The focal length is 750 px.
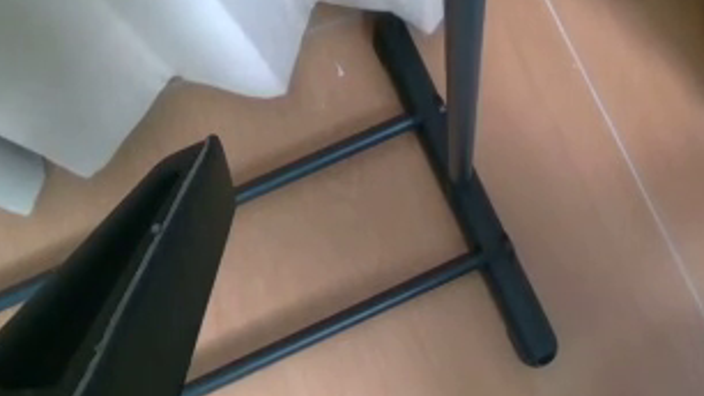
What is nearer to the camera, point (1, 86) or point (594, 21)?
point (1, 86)

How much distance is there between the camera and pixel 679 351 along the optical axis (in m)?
0.737

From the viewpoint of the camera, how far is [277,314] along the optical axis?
800 millimetres

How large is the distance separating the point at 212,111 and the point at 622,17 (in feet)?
1.550

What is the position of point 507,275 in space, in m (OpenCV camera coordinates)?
(0.156, 0.077, 0.750)

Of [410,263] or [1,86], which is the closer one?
[1,86]

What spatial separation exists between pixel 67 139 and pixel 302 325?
287 mm

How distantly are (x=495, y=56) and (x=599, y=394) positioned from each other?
0.382 metres

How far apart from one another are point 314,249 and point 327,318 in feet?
0.249

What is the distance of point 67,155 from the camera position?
76.3 centimetres

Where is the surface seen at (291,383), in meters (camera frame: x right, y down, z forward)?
(-0.060, 0.187, 0.784)

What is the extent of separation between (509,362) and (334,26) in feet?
1.364

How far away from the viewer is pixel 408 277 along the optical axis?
79.2 centimetres

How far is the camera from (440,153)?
793mm

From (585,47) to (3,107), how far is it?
57.7cm

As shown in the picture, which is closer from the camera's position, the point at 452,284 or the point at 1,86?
the point at 1,86

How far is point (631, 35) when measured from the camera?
2.702ft

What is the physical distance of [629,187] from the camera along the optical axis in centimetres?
78.3

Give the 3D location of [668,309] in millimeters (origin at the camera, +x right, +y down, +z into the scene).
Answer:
(326, 116, 749)

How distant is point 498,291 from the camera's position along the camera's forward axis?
2.474 feet

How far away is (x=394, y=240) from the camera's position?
2.631 ft
